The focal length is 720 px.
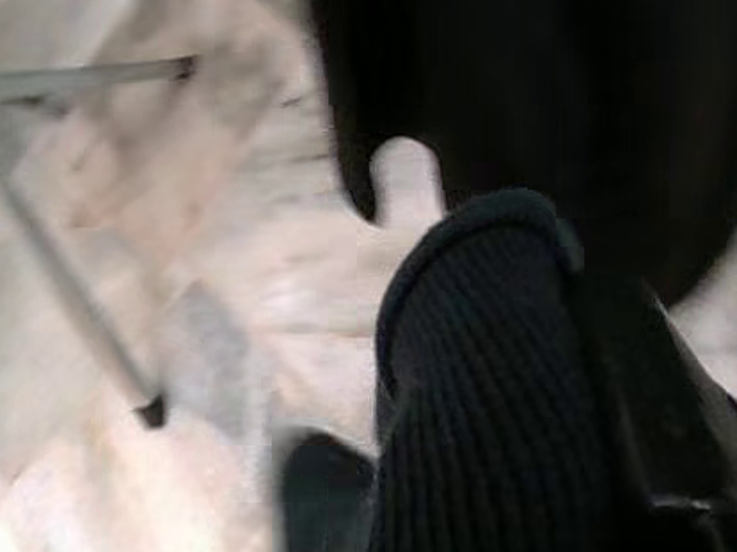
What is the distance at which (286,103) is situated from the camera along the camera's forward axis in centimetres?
83.0

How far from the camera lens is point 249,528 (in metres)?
0.732

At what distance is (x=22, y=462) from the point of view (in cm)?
84.5

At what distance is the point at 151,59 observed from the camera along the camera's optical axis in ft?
2.980

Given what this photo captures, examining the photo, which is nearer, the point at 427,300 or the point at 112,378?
the point at 427,300

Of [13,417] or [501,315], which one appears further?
[13,417]

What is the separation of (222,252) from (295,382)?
17.3cm

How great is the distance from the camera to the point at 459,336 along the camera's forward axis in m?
0.065

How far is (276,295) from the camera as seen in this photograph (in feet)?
2.566

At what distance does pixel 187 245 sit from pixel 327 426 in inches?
10.56

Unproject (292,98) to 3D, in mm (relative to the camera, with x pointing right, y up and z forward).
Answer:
(-85, 202, 830)

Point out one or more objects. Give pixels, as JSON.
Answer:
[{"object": "dark ribbed cloth", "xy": [478, 481]}]

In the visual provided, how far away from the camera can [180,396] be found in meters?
0.793

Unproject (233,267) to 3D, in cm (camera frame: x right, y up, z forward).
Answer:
(-14.7, 1.0, 80.6)

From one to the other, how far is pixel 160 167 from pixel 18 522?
1.412 ft

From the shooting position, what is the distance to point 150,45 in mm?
914

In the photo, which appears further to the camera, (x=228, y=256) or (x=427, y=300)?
(x=228, y=256)

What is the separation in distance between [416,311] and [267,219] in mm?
745
